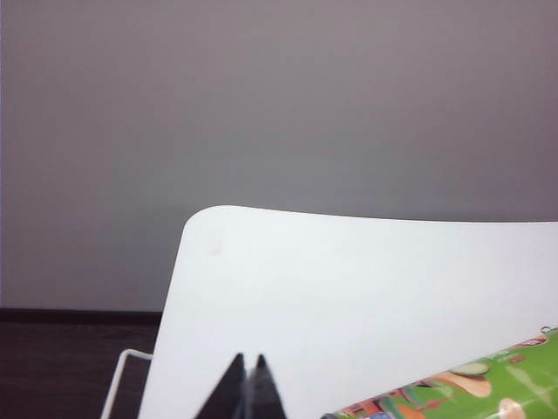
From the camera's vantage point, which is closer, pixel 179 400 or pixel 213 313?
pixel 179 400

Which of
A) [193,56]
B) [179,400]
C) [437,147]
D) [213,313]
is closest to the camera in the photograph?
[179,400]

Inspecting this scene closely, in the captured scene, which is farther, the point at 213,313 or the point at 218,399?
the point at 213,313

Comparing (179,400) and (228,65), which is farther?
(228,65)

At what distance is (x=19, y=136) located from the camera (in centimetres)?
78.7

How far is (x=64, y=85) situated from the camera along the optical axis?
2.386 ft

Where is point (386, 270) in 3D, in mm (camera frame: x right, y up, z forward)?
(109, -65, 429)

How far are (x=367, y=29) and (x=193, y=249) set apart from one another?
48.3 cm

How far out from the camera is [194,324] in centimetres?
36.1

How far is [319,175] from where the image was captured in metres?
0.86

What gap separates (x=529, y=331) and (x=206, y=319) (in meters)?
0.30

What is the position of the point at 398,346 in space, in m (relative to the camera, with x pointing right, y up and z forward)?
(0.099, -0.121, 0.352)

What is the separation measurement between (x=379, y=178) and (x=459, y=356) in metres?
0.56

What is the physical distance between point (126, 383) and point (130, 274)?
10.71 inches

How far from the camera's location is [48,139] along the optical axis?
2.600 ft

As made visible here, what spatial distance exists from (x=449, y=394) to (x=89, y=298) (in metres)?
1.06

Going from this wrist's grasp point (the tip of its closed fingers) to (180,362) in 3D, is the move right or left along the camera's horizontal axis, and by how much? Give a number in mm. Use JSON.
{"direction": "left", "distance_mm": 78}

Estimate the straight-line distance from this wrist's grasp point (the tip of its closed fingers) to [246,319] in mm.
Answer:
281

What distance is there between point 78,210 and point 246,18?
572 mm

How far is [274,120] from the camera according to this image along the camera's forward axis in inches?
30.59

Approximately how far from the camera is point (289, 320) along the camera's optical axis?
1.209ft

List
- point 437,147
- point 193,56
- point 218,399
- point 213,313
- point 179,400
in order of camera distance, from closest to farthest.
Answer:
point 218,399 < point 179,400 < point 213,313 < point 193,56 < point 437,147

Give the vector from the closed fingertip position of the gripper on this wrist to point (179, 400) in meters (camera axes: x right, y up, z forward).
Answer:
(-0.073, -0.107, 0.210)

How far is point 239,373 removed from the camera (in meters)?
0.09

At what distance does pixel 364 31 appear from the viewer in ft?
2.22

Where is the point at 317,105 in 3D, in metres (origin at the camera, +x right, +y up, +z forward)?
(0.060, 0.202, 0.758)

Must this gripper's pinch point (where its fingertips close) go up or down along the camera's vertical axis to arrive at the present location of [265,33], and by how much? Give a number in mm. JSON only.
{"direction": "up", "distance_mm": 338}
